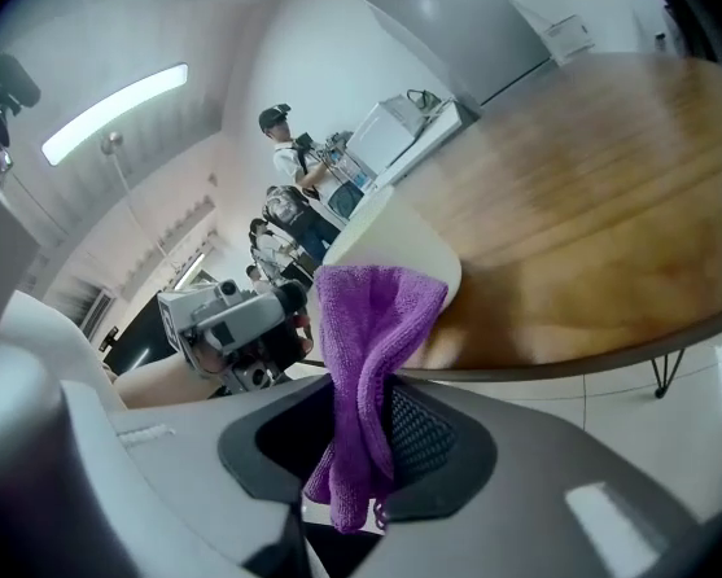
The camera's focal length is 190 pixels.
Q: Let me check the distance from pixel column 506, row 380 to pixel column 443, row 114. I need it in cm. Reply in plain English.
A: 122.9 centimeters
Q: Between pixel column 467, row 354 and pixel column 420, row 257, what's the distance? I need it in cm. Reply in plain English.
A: About 7.4 centimeters apart.
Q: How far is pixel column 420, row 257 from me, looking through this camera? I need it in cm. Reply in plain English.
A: About 13.2 centimeters from the camera.
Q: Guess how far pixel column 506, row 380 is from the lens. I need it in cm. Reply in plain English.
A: Looks like 9.7 centimeters.
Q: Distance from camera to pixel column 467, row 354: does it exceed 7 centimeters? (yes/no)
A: Yes.
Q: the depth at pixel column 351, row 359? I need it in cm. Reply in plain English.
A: Depth: 9.7 centimeters.
